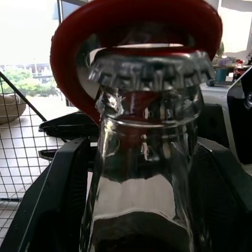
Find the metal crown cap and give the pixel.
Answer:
[150, 72]

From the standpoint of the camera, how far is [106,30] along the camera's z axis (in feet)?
0.205

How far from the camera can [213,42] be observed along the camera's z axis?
70 mm

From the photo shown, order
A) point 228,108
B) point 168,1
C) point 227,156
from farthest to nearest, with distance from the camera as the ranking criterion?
point 228,108
point 227,156
point 168,1

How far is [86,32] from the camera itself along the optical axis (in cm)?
6.1

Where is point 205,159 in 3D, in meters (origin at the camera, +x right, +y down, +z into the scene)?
(0.028, 0.012, 0.078)

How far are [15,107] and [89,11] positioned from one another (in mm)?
536

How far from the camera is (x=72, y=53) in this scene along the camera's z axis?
0.211ft

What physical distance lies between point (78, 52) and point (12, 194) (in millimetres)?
250

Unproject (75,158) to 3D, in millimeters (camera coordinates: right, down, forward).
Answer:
(-17, 11, 74)

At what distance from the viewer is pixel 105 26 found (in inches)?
2.41

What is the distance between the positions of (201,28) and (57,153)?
2.33 inches

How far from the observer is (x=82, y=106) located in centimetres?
7.6

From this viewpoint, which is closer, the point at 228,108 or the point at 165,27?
the point at 165,27

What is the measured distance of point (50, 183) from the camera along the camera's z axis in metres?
0.064

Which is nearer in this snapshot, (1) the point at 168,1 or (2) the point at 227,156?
(1) the point at 168,1

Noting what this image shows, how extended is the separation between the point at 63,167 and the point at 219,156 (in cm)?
5.3

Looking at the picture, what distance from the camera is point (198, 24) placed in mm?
62
